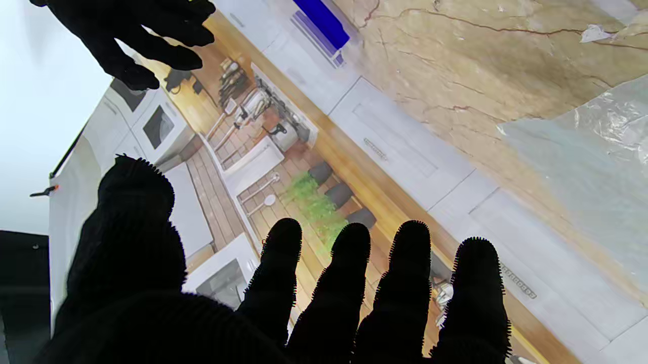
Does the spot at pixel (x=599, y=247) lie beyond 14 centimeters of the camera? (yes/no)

yes

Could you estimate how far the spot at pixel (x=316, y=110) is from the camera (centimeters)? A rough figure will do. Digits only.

73

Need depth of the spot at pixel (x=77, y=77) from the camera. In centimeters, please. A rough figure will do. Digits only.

111

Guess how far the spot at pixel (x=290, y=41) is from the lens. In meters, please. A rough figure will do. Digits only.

0.83

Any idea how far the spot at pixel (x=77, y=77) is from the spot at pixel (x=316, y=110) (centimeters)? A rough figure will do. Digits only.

108

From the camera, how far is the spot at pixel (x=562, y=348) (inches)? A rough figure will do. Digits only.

15

